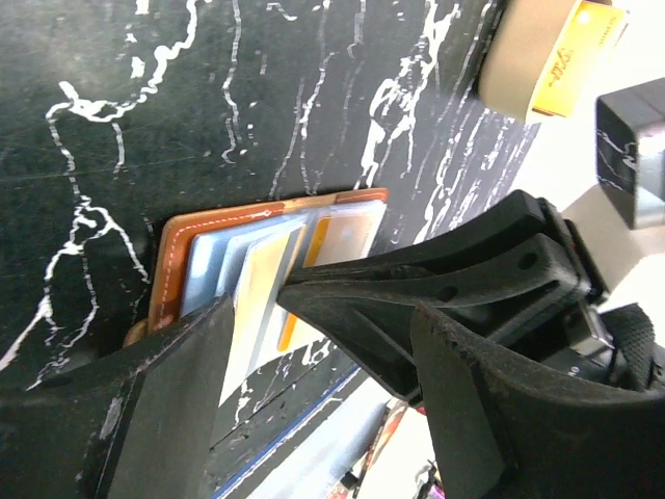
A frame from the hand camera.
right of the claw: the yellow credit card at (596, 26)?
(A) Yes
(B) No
A

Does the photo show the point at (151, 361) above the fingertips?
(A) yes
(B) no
B

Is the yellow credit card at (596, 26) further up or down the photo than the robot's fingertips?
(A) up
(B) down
A

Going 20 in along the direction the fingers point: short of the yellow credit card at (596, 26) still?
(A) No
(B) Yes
A

